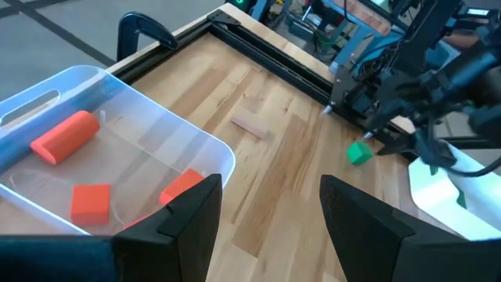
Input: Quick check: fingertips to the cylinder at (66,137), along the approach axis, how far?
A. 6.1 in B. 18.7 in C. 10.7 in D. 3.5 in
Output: A
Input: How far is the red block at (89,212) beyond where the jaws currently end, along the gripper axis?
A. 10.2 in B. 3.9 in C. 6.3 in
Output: B
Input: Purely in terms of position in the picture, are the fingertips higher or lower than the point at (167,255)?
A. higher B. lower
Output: A
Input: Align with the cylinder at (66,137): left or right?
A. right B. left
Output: B
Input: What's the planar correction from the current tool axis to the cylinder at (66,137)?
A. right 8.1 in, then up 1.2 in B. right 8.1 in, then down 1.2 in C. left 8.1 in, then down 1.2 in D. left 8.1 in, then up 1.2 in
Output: C
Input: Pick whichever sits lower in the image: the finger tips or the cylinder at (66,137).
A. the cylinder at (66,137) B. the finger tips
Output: B
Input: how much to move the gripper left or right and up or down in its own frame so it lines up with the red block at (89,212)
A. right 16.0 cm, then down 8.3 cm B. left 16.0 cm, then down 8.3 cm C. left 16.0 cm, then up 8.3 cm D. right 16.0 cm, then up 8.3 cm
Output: B
